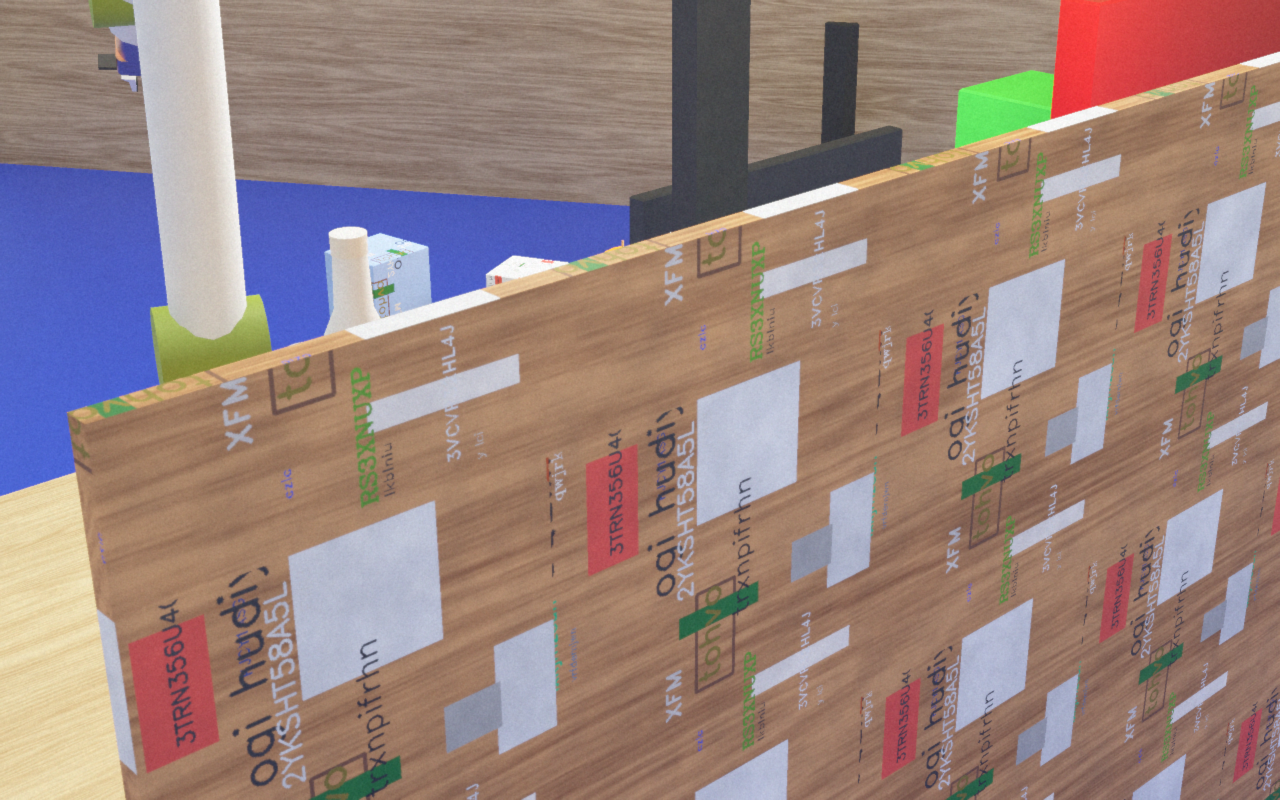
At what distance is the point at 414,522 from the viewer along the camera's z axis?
40.32 inches

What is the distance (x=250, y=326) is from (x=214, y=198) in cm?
12.3

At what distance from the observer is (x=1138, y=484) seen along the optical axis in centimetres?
161.8

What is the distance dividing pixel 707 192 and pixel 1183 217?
5.822 ft

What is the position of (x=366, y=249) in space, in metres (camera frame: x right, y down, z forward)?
(-0.219, -0.120, 1.396)

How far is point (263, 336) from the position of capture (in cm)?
149.8

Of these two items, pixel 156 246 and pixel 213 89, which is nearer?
pixel 213 89

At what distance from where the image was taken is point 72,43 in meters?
4.869

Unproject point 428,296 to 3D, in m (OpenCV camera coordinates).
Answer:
(-0.206, -0.101, 1.703)

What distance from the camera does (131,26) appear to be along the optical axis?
1.708 meters

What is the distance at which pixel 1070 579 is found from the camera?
158.2 centimetres

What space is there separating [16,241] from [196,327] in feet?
10.459

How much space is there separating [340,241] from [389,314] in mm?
289

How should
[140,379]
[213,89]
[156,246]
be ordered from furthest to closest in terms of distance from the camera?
[156,246], [140,379], [213,89]

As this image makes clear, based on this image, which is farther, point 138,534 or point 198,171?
point 198,171

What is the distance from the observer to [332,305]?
1.693 meters

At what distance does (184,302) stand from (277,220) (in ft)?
10.370

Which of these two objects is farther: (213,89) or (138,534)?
(213,89)

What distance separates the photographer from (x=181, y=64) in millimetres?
1367

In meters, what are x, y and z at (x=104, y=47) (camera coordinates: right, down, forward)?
(-1.487, -0.979, 4.850)

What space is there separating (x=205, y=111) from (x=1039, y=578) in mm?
814

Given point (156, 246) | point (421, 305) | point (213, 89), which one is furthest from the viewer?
point (156, 246)

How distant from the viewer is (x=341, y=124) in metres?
4.764
